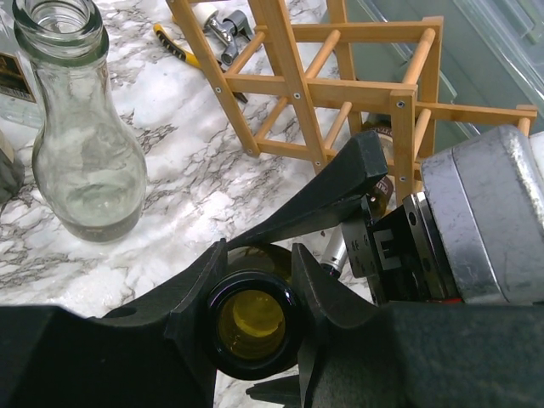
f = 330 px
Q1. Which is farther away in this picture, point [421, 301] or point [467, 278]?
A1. Point [421, 301]

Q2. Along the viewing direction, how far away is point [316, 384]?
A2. 8.1 cm

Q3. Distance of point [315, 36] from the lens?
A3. 40.0 cm

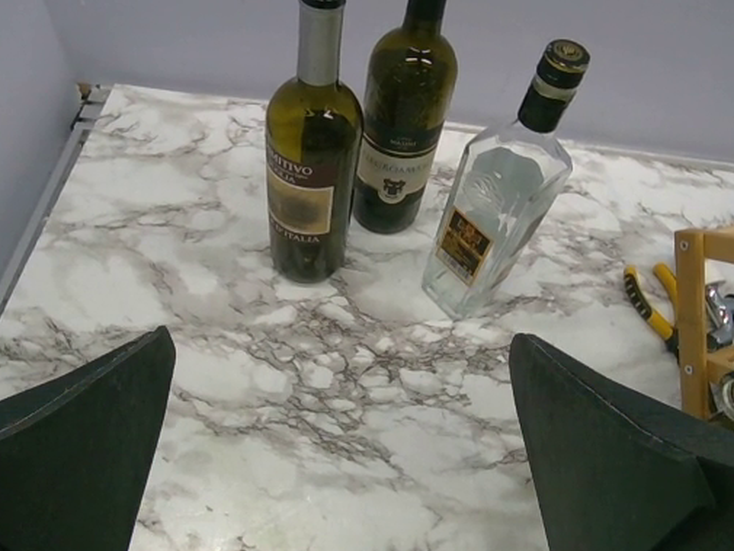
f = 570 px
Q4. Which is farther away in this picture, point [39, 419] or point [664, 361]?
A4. Point [664, 361]

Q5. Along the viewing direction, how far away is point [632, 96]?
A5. 67.7 cm

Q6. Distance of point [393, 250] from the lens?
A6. 59.6 cm

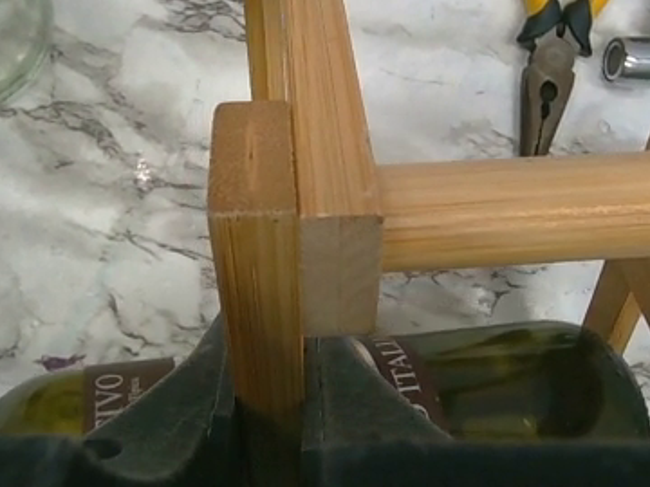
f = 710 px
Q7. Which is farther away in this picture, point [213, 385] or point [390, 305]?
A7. Point [390, 305]

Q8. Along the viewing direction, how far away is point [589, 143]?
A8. 32.4 cm

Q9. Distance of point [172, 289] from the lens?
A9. 30.5 cm

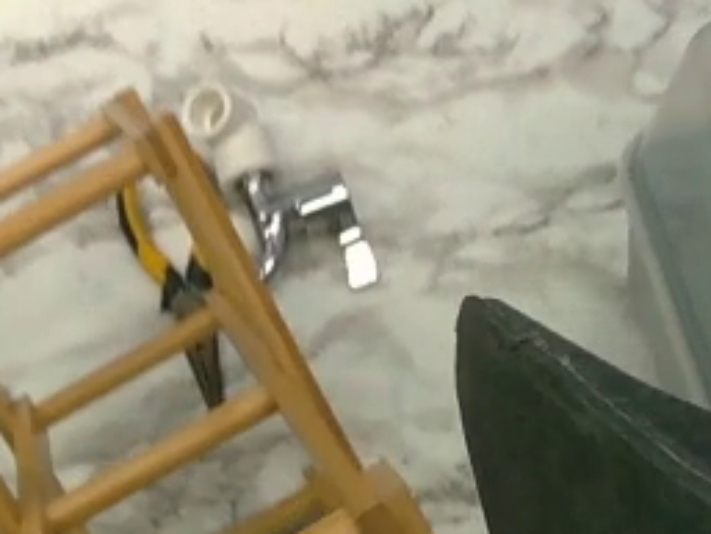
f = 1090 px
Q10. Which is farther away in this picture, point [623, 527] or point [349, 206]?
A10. Point [349, 206]

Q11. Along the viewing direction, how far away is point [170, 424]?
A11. 58.3 cm

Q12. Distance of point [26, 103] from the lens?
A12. 68.7 cm

